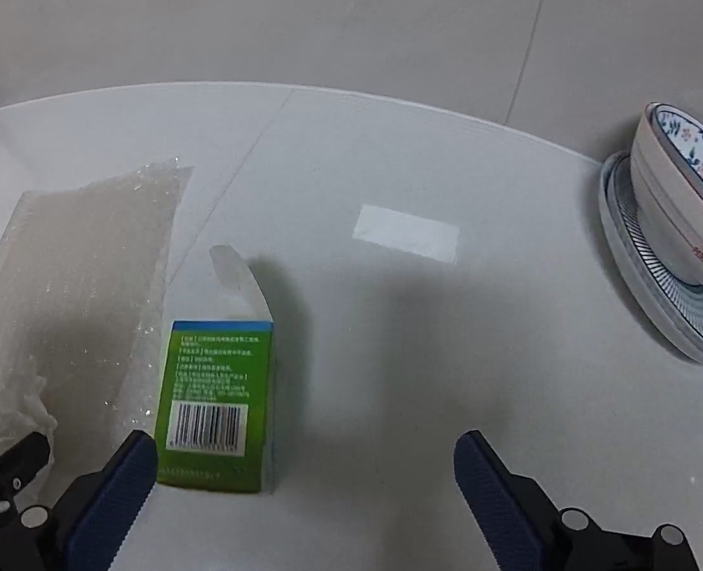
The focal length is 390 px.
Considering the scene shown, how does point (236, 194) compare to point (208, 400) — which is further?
point (236, 194)

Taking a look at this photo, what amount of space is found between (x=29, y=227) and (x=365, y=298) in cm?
29.6

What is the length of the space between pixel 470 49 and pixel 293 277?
22.9cm

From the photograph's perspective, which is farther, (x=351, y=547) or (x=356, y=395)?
(x=356, y=395)

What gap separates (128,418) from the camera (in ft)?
0.61

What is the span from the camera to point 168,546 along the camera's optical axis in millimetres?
152

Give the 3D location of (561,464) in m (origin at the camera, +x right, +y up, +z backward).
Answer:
(0.119, -0.094, -0.180)

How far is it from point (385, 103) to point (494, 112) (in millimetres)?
96

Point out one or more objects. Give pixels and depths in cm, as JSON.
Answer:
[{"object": "green carton", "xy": [214, 400], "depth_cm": 14.7}, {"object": "pale paper slip", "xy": [406, 234], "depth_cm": 25.1}]

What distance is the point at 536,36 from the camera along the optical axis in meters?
0.23

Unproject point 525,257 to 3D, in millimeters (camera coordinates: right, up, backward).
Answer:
(116, 21, -246)

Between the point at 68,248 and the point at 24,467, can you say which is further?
the point at 68,248

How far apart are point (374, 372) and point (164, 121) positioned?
29.7cm

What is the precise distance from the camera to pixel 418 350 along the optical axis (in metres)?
0.21

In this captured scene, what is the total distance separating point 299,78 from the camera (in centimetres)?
33.1

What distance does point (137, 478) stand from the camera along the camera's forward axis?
0.279 ft

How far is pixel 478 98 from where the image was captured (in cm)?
30.2

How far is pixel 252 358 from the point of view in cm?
15.7
